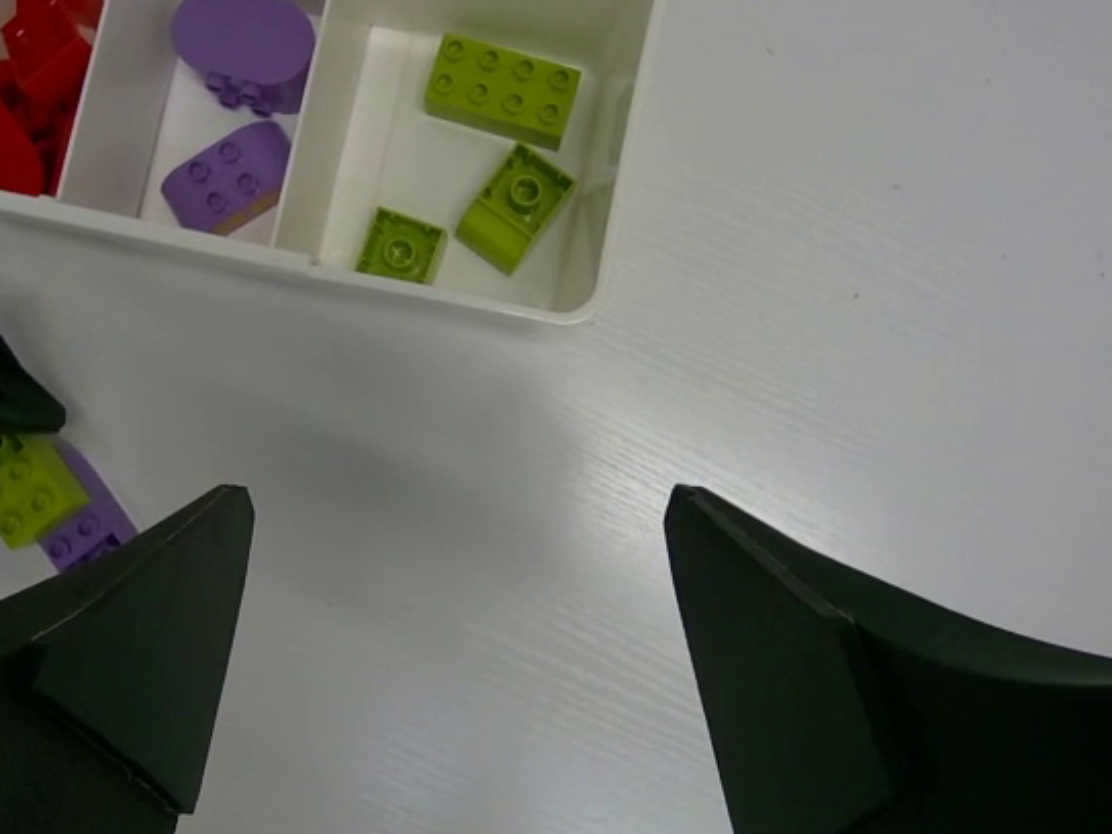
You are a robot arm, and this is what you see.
**To push the purple brick at column 234, row 180 off the farther of the photo's left and right edges, which side of it do I poke, left or right?**
left

**In standard pixel coordinates, does the lime brick at column 505, row 93 have a smaller x-coordinate than the purple brick at column 234, row 180?**
no

